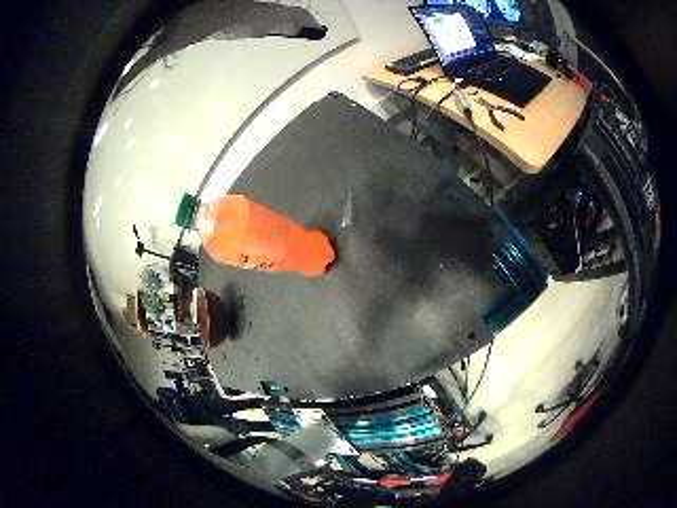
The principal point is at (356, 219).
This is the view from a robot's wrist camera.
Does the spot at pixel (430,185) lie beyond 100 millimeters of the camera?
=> Yes
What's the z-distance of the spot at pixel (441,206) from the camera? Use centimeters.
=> Approx. 21.8 centimeters
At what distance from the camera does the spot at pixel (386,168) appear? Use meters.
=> Approx. 0.286 meters
